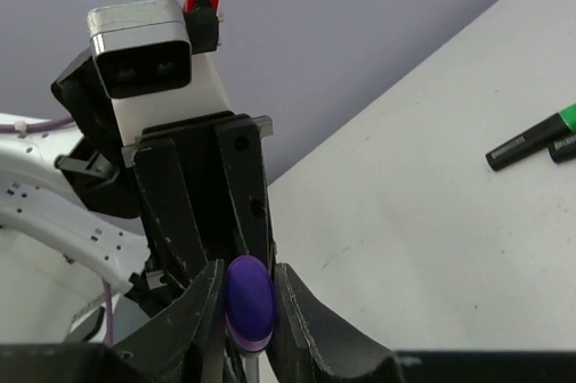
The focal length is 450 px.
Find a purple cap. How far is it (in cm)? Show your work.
Location: (249, 288)
Opposite edges: (249, 255), (249, 351)
Size in the image = 351 − 255 = 96 px
Physical size ≈ 2.8 cm
Depth = focal length × physical size / size in the image = 450 × 2.8 / 96 = 13.1 cm
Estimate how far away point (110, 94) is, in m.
0.212
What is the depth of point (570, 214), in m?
0.360
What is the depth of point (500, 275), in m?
0.372
